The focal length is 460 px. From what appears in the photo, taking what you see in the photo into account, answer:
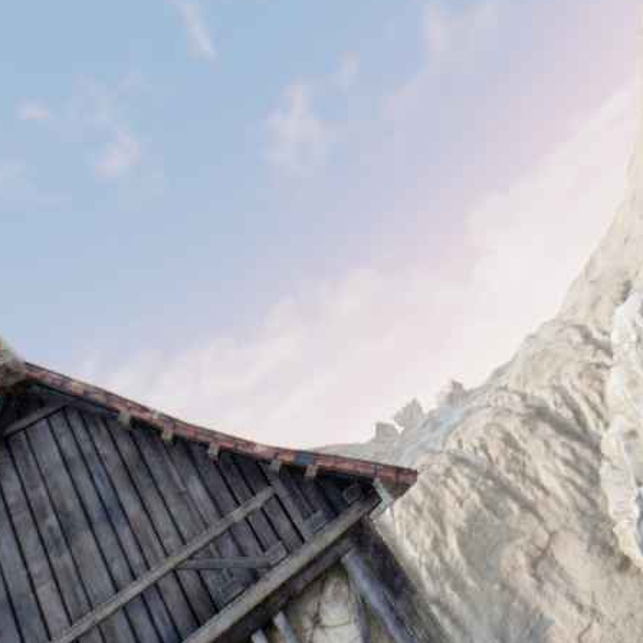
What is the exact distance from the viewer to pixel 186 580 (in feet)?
13.2

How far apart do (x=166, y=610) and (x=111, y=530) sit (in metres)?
0.79

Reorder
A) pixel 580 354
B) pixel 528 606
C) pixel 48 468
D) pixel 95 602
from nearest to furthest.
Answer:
pixel 95 602 → pixel 48 468 → pixel 528 606 → pixel 580 354

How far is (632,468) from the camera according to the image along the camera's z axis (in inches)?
1033

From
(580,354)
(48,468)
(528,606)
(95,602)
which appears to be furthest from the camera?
(580,354)

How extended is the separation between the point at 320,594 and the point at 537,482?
34.0 meters

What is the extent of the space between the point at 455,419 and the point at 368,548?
61115 mm

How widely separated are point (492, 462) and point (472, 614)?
547 inches

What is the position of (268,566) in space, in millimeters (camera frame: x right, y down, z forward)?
(-424, 2019, 4098)

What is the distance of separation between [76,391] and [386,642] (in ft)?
11.3

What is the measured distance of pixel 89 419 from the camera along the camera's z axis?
15.1ft

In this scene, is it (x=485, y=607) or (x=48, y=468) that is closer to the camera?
(x=48, y=468)

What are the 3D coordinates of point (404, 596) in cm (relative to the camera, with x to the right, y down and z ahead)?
(75, 237, 422)

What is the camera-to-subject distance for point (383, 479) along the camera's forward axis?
13.9 ft

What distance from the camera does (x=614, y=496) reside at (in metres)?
27.0

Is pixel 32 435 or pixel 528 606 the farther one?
pixel 528 606

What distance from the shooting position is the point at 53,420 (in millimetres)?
4569

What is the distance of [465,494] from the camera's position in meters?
37.4

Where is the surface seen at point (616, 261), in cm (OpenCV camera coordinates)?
(3748, -781, 5560)

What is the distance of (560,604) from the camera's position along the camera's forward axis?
81.3ft

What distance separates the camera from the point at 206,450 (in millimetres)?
4537

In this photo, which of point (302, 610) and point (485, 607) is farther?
point (485, 607)

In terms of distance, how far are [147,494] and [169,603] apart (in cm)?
87
